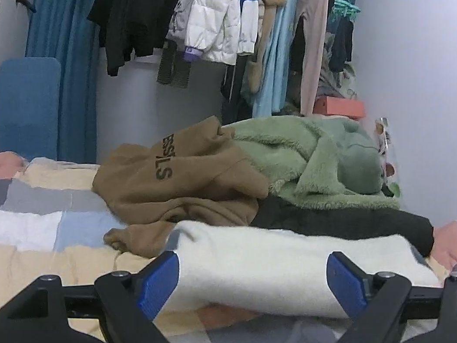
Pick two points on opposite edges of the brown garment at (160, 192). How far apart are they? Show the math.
True size ~ 35.0 cm
Opposite edges: (110, 209), (251, 163)
Size in the image = sqrt((251 - 110)**2 + (209 - 163)**2) = 148 px
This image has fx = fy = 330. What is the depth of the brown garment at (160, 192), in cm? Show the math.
Depth = focal length * true size / size in the image = 330 * 35.0 / 148 = 78.0 cm
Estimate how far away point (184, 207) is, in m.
0.69
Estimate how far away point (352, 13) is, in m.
1.98
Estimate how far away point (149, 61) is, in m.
2.36
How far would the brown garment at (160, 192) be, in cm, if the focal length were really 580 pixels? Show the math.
Depth = focal length * true size / size in the image = 580 * 35.0 / 148 = 137.2 cm
